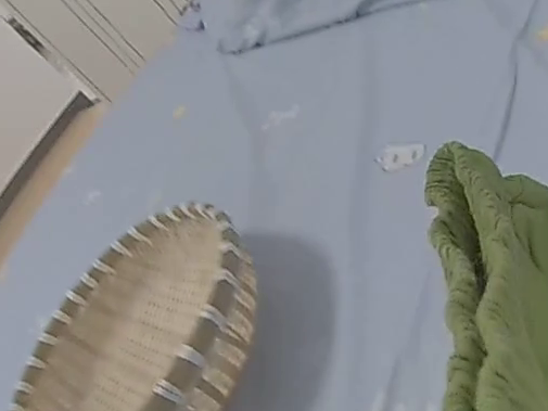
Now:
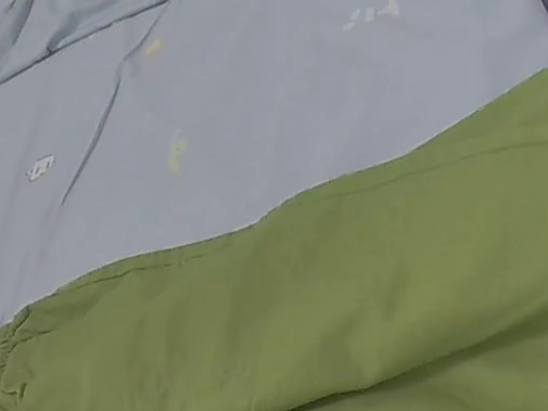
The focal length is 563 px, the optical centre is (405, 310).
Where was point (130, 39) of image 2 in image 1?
[501, 17]
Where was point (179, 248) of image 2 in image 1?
out of view
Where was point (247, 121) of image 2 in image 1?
out of view
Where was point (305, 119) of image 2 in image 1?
out of view
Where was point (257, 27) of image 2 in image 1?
out of view
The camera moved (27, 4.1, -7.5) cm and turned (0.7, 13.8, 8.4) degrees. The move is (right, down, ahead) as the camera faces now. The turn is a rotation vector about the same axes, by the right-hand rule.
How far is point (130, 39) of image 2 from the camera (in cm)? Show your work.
Same point in image 1: (501, 17)
Lens distortion: too large to triangulate
Depth by eye ≈ 62.4 cm
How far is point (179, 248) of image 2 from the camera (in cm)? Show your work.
Same point in image 1: out of view, so can't triangulate
Depth by eye ≈ 37.0 cm
